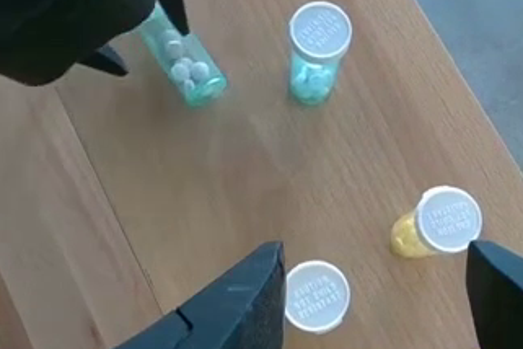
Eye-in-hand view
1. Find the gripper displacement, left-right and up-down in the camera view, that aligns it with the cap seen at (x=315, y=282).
left 0.018 m / down 0.053 m
